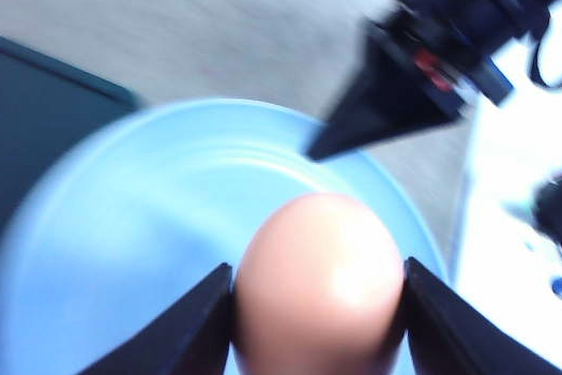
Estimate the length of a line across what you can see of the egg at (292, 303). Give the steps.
Physical span ≈ 3.6 cm
Endpoints: (234, 303), (399, 303)
Span in the image = 399 - 234 = 165 px
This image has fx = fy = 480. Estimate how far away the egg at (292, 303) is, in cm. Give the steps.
Depth = focal length · physical span / span in the image = 480 · 3.6 / 165 = 10.5 cm
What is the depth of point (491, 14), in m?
0.244
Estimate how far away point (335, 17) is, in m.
0.515
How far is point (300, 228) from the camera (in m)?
0.109
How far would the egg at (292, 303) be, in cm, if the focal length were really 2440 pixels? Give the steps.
Depth = focal length · physical span / span in the image = 2440 · 3.6 / 165 = 53.2 cm
